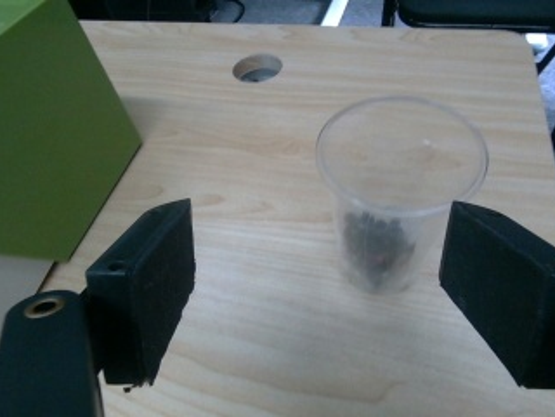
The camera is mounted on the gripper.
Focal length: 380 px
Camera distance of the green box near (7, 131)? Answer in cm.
Roughly 20.4 centimetres
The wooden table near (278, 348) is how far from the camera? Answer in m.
Roughly 0.208 metres
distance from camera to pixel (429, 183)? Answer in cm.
Roughly 17.8 centimetres
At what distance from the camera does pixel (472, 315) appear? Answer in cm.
Roughly 8.9 centimetres
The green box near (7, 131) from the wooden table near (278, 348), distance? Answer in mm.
Roughly 189 millimetres
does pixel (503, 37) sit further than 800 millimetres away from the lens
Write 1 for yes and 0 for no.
0
